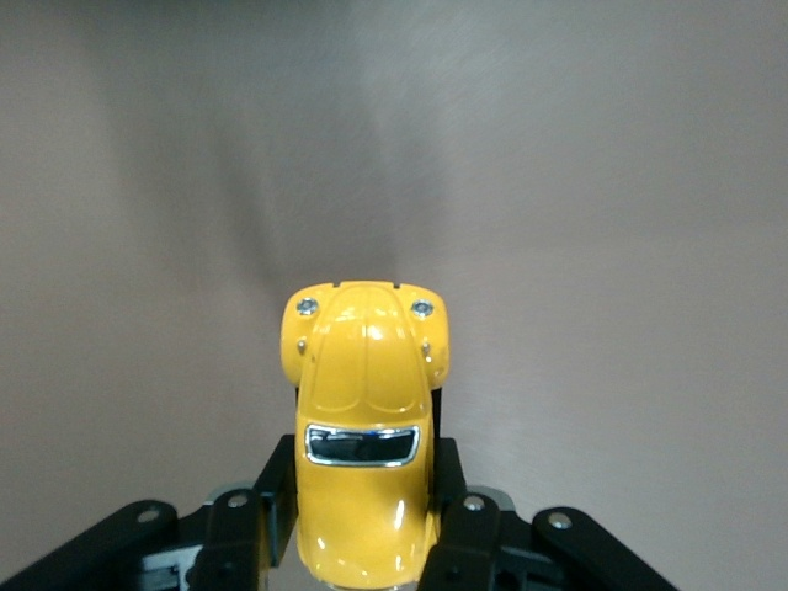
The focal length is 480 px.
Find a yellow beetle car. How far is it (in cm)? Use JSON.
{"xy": [365, 344], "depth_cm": 12.6}
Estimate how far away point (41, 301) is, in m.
0.220
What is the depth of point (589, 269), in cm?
21.9
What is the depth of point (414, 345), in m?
0.129
